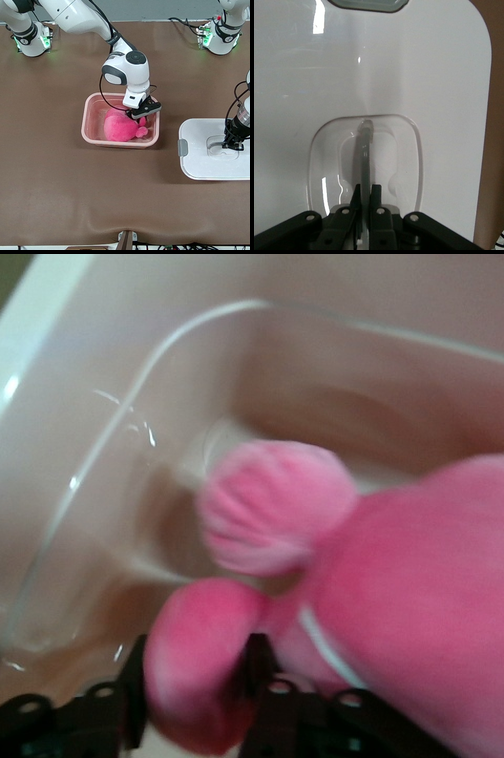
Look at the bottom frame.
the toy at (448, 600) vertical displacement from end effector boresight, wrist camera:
Up: 0.04 m
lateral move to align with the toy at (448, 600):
Right: 0.07 m
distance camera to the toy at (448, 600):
0.11 m
